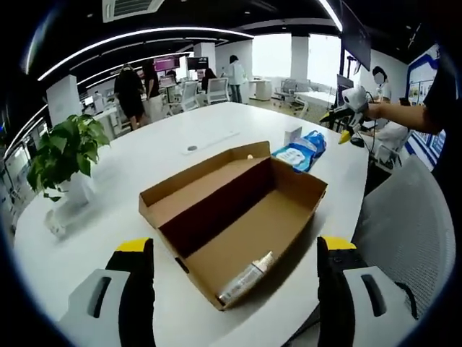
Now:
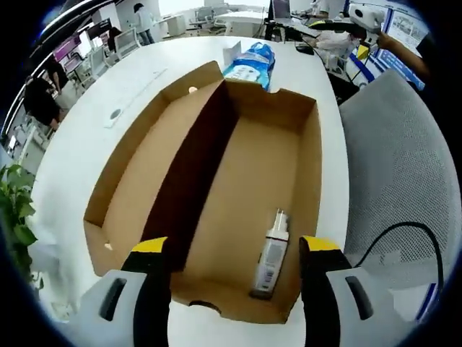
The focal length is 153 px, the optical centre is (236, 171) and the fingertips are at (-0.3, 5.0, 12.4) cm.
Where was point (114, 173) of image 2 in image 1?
[171, 187]
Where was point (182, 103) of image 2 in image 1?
[237, 163]
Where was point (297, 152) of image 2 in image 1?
[304, 222]
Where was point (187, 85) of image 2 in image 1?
[248, 152]
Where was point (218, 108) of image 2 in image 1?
[257, 176]
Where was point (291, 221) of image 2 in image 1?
[275, 263]
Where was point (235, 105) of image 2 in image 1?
[275, 180]
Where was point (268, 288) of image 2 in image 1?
[230, 296]
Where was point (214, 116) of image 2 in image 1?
[254, 180]
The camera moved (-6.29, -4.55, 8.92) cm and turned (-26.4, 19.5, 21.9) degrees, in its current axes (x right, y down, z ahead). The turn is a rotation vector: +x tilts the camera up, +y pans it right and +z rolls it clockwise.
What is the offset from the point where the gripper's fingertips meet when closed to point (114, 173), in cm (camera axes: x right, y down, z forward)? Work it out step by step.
Same point in image 1: (171, 187)
Lens distortion: too large to triangulate
Depth by eye ~ 20.1 cm
Right of the camera ~ -21.0 cm
Down from the camera ~ 0.3 cm
From the fingertips = (right, down, depth) - fingertips = (-21.0, 0.3, 20.1) - (-0.3, 5.0, 12.4) = (-20.7, -4.7, 7.7) cm
Is that point where the fingertips would close? no
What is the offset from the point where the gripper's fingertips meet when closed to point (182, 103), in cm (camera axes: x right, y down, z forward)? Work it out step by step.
Same point in image 1: (237, 163)
Lens distortion: too large to triangulate
Depth by eye ~ 24.3 cm
Right of the camera ~ -9.8 cm
Down from the camera ~ -12.4 cm
From the fingertips = (right, down, depth) - fingertips = (-9.8, -12.4, 24.3) - (-0.3, 5.0, 12.4) = (-9.5, -17.4, 11.9) cm
Is that point where the fingertips would close? no
